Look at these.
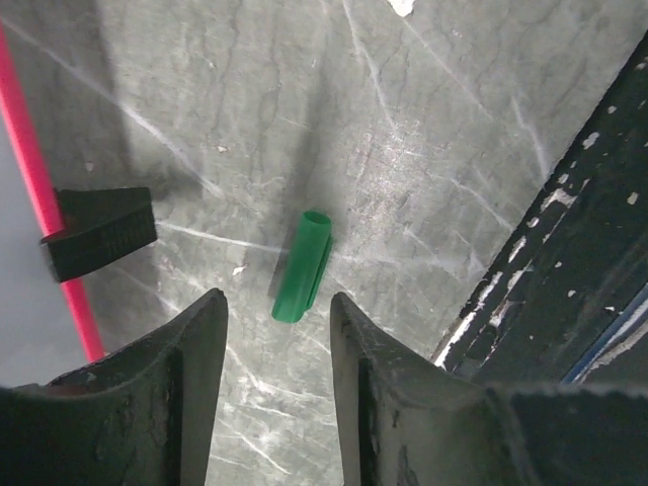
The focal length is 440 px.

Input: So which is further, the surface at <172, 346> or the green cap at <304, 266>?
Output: the green cap at <304, 266>
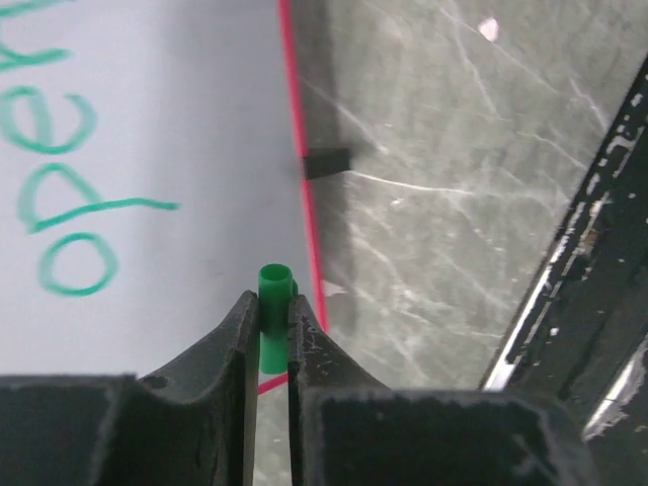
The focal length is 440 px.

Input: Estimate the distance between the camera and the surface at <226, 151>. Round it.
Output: around 9 inches
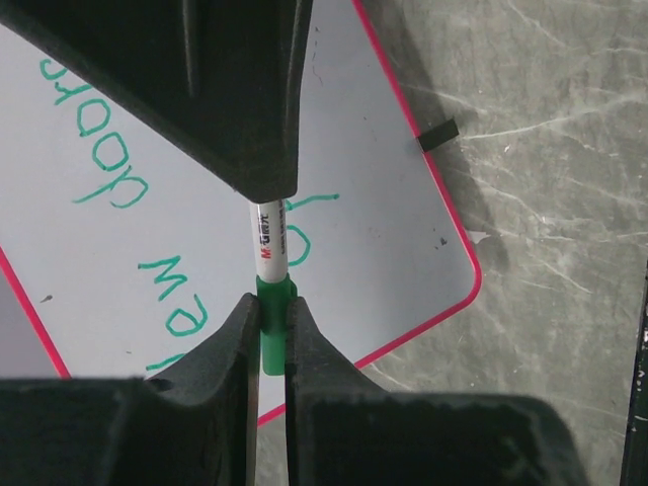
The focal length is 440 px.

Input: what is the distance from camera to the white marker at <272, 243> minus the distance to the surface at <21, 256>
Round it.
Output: around -5 inches
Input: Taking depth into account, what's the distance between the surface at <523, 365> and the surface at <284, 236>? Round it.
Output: around 13 inches
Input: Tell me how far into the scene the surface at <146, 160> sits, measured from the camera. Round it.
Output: around 11 inches
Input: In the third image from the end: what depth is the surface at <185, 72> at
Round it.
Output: around 5 inches
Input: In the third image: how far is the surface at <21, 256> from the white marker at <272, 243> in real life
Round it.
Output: around 9 inches
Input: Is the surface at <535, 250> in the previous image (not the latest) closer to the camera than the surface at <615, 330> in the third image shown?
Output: yes
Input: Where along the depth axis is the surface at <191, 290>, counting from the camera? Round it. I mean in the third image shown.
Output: around 11 inches
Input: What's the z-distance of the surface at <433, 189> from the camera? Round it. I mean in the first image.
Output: around 6 inches
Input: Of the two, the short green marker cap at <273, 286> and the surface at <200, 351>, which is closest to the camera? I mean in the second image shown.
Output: the surface at <200, 351>
